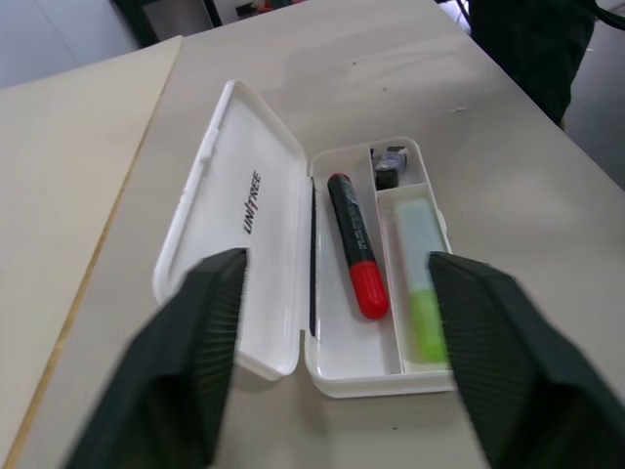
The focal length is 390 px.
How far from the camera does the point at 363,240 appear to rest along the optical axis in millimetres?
238

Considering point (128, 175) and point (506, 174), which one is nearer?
point (506, 174)

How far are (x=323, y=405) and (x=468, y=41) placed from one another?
0.408m

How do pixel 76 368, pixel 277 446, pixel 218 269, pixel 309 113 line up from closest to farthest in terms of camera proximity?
pixel 218 269, pixel 277 446, pixel 76 368, pixel 309 113

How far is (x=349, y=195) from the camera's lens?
0.267 meters

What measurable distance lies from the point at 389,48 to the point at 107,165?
1.136 ft

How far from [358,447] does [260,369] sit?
0.057 metres

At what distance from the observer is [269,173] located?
25.9 cm

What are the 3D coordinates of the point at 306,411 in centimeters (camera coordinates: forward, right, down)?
(18.9, -0.3, 8.6)

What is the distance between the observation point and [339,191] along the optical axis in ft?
0.885

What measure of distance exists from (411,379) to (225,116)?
0.587 feet

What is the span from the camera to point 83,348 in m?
0.256

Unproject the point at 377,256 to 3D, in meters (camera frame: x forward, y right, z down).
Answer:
(0.242, 0.041, 0.013)

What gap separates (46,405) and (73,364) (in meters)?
0.026

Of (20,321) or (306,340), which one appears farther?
(20,321)

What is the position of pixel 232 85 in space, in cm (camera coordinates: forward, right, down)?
(25.1, -5.2, -9.9)

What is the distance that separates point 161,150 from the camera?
41.6cm

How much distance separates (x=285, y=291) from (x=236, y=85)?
0.143m

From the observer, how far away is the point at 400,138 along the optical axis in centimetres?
30.5

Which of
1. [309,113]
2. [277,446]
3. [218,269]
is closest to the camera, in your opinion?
[218,269]

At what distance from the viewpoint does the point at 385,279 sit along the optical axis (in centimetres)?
22.8

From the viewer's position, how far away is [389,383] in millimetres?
174

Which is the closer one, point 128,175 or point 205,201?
point 205,201
